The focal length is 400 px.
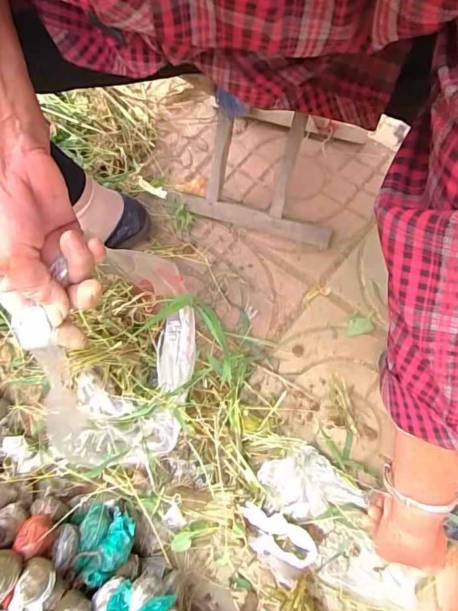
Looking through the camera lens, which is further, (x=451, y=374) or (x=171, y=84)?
(x=171, y=84)

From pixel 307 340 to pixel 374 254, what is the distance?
0.590 feet

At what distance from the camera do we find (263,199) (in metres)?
0.693

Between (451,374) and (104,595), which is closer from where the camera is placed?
(451,374)

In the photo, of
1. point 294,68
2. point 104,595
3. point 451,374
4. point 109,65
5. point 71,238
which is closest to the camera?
point 451,374

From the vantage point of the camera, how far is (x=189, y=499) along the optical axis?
50.8 centimetres

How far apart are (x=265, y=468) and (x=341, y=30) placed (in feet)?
1.571

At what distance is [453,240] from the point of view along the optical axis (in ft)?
0.614

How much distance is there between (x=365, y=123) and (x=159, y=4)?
212 mm

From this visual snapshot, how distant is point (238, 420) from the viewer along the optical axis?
0.543m

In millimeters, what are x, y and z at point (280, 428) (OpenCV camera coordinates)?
(71, 169, 552)

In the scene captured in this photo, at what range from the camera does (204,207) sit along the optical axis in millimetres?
677

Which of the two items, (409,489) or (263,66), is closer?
(263,66)

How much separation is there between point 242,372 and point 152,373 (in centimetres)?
13.0

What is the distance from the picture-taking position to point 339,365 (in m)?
0.587

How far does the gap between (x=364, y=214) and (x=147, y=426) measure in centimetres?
48.0

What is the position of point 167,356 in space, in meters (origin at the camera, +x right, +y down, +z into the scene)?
(-0.074, 0.061, 0.479)

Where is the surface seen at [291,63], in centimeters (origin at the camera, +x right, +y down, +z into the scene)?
(4.6, -17.8, 30.0)

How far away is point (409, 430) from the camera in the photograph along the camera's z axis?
29.6 centimetres

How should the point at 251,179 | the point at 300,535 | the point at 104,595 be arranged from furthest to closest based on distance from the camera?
the point at 251,179 > the point at 300,535 > the point at 104,595

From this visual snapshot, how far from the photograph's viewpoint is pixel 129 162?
0.681 metres

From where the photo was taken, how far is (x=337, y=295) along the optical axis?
0.622m

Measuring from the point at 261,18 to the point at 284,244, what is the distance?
19.08 inches
